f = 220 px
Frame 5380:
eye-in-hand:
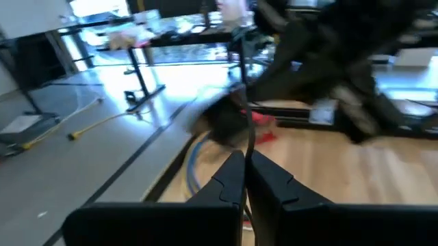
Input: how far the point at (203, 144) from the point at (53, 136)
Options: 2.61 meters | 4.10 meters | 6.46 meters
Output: 2.61 meters
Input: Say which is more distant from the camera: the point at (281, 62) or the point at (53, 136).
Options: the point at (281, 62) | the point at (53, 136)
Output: the point at (53, 136)
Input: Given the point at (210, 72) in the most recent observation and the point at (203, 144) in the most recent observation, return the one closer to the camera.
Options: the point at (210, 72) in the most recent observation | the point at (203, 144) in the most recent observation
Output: the point at (203, 144) in the most recent observation
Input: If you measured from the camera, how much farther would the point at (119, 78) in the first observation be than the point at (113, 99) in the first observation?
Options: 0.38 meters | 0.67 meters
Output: 0.67 meters
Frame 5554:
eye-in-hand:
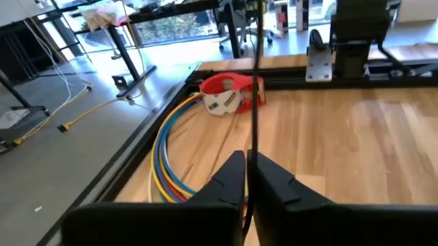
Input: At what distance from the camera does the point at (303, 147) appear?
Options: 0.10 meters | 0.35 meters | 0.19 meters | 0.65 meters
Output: 0.35 meters
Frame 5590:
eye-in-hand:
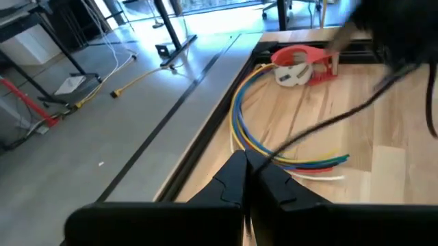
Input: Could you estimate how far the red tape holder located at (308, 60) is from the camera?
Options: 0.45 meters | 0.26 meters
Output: 0.45 meters
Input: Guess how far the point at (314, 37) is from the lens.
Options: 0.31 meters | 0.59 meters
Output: 0.59 meters
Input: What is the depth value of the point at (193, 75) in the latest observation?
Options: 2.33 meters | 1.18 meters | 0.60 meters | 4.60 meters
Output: 2.33 meters
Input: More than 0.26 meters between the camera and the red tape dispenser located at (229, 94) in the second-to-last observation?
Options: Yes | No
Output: Yes
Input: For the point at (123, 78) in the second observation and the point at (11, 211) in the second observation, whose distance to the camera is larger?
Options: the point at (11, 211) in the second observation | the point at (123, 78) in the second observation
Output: the point at (123, 78) in the second observation
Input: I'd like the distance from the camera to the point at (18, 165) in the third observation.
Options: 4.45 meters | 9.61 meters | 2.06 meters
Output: 2.06 meters
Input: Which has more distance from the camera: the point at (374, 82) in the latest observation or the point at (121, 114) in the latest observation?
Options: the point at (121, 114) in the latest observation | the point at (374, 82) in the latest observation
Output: the point at (121, 114) in the latest observation
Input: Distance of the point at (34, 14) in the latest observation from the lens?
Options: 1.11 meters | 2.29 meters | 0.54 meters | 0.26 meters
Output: 2.29 meters
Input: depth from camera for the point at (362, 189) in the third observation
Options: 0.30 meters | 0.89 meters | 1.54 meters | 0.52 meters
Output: 0.30 meters
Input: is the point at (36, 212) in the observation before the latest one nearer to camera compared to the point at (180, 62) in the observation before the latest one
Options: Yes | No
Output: Yes
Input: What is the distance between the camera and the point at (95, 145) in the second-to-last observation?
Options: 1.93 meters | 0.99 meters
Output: 1.93 meters
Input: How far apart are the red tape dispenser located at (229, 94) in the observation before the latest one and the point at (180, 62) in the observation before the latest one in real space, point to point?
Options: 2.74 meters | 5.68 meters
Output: 2.74 meters
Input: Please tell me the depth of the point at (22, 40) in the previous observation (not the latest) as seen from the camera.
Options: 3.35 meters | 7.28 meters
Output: 3.35 meters
